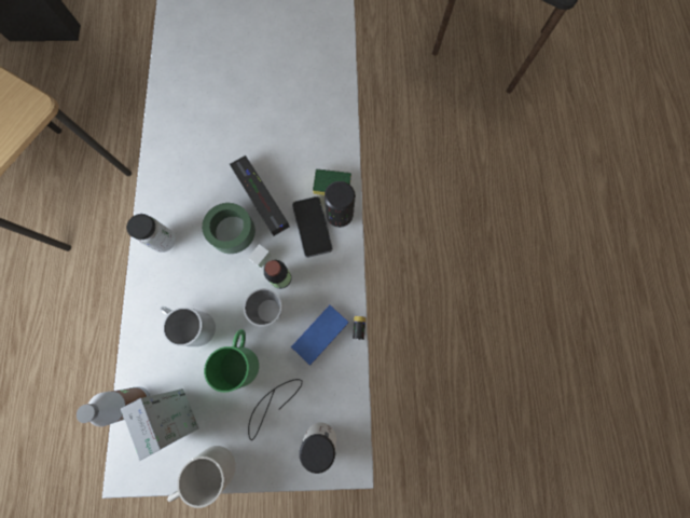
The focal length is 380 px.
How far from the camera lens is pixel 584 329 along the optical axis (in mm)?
1475

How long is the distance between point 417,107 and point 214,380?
143.5 centimetres

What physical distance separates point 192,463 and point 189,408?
0.345 feet

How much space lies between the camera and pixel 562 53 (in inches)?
69.88

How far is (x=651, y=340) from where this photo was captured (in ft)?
4.820

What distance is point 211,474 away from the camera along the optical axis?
0.778 metres

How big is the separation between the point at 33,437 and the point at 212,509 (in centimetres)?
69.3

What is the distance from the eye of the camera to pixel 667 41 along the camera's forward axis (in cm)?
180.0

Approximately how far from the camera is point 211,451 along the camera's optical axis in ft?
2.454

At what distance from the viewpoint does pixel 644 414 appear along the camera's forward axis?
4.608ft

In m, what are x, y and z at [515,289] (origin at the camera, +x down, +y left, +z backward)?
(0.122, -0.677, -1.508)

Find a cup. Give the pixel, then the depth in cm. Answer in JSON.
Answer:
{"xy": [262, 307], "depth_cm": 85.9}

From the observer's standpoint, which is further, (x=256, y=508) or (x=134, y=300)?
(x=256, y=508)

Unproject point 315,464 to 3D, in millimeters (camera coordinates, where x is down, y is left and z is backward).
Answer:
(366, 53, -677)

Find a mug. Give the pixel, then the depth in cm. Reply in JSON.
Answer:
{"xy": [231, 366], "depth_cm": 82.8}

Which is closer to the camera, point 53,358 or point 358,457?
point 358,457

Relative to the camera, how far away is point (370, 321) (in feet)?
4.824

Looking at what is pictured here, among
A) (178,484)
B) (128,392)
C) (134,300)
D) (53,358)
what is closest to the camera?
(178,484)

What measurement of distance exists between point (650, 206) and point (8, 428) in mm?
2634
